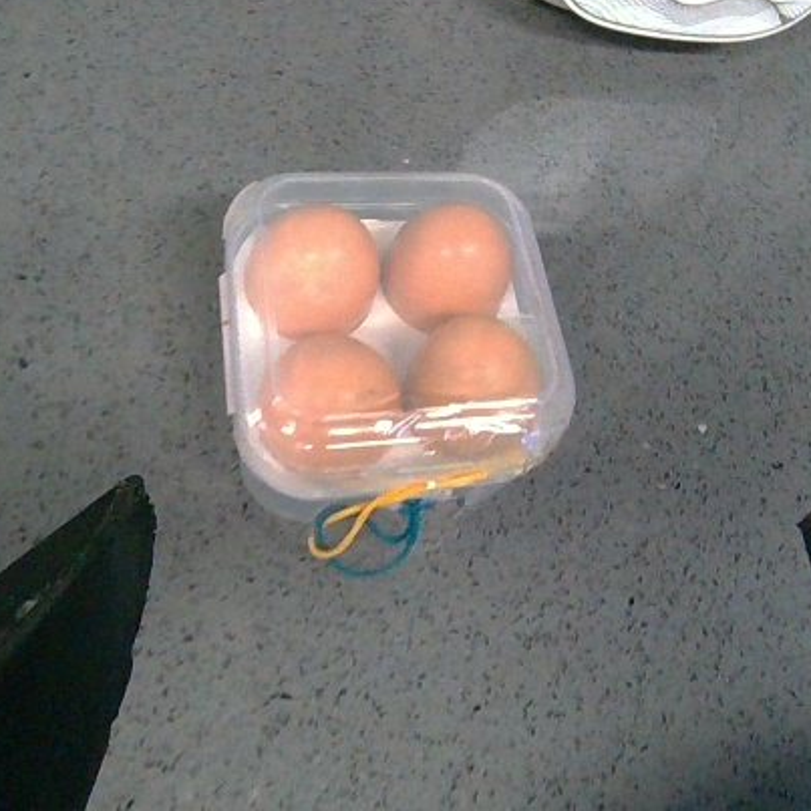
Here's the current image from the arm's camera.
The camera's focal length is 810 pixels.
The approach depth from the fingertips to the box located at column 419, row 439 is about 102 mm.
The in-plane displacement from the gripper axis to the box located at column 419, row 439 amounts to 5 mm left and 66 mm down.
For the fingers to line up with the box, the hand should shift 5 mm left.
